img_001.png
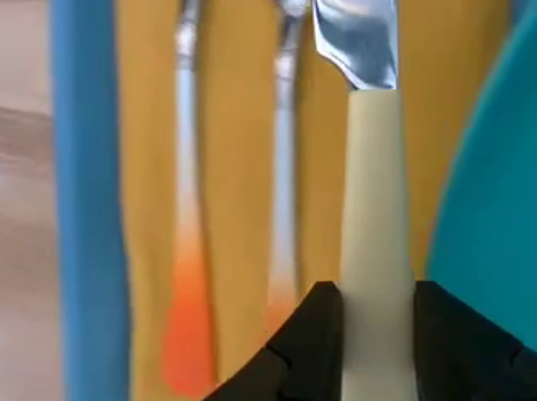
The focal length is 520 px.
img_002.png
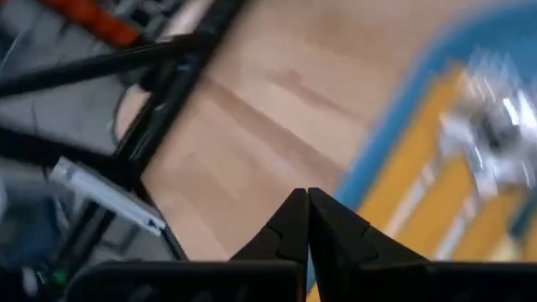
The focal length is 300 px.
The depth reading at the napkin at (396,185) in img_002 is 0.21 meters.
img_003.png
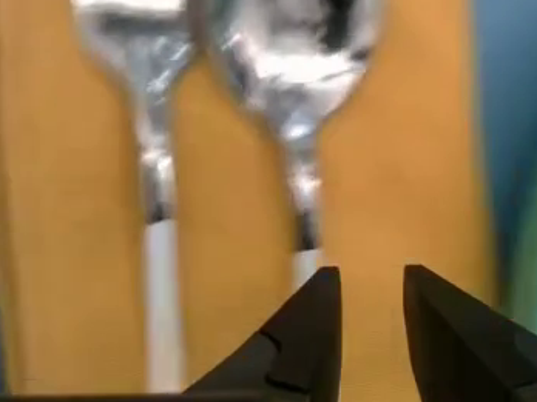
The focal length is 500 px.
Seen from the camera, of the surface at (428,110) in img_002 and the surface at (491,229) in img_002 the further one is the surface at (428,110) in img_002.
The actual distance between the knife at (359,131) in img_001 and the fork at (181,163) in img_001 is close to 0.08 meters.
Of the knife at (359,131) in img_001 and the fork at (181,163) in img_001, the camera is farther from the fork.
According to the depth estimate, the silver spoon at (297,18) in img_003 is 0.11 meters from the camera.
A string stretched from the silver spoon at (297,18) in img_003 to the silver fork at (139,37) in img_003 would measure 0.03 meters.
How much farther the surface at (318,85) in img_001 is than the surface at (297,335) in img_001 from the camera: 0.06 meters.
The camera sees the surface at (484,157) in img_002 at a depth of 0.19 meters.
